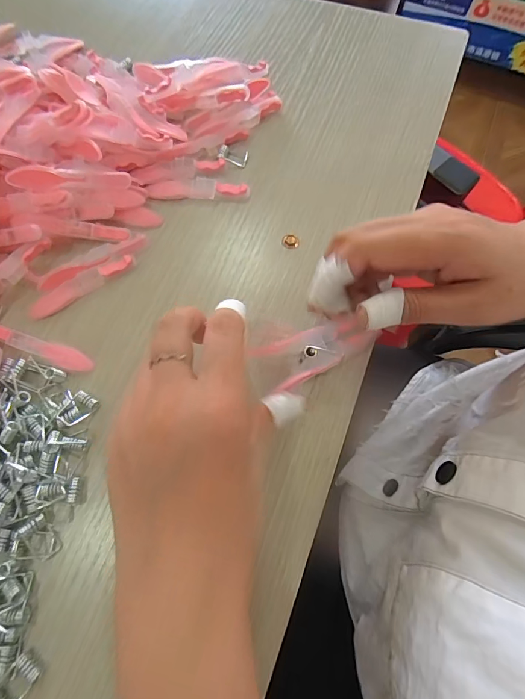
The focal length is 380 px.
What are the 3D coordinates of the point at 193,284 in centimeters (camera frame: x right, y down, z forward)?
(-4.9, -4.6, 26.3)

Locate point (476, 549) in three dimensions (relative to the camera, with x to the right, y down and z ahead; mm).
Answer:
(98, 92, 187)

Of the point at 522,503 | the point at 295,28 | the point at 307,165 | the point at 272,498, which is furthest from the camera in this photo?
the point at 295,28

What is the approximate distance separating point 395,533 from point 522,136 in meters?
1.48

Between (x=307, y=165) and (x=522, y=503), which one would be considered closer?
(x=522, y=503)

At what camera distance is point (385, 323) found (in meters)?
0.21

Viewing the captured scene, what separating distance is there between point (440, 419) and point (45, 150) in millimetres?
368

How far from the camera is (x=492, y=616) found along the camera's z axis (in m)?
0.16

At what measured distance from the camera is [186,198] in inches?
11.04

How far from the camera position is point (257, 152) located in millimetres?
299

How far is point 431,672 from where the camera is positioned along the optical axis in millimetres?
171

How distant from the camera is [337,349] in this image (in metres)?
0.22

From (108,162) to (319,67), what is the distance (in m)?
0.21

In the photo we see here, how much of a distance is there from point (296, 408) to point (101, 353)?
0.13m

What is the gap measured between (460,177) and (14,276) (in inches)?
24.38

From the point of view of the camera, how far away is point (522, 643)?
0.15 metres

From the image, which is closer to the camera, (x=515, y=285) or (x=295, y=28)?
(x=515, y=285)

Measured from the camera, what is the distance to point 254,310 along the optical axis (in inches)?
10.17

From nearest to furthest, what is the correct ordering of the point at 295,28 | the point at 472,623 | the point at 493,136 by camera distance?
the point at 472,623 → the point at 295,28 → the point at 493,136

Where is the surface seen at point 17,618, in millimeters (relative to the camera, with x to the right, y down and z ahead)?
(-123, 135, 187)

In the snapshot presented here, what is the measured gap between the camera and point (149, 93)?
0.948 ft

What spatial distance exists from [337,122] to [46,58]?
255 mm

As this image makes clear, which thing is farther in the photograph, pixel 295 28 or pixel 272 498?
pixel 295 28
